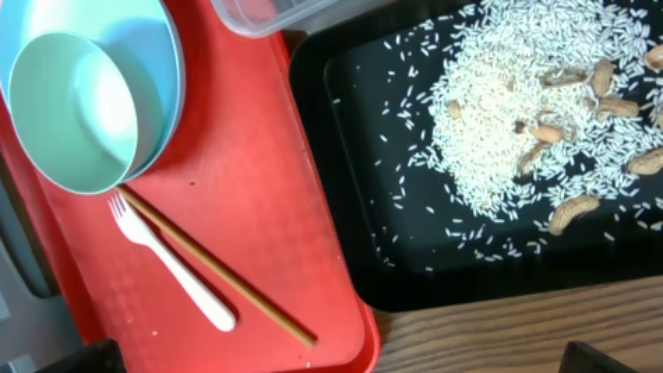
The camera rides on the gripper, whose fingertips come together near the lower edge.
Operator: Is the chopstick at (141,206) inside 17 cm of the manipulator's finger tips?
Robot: No
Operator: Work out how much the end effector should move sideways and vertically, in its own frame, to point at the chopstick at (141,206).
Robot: Left 17.1 cm and down 9.6 cm
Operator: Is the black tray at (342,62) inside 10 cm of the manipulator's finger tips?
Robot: No
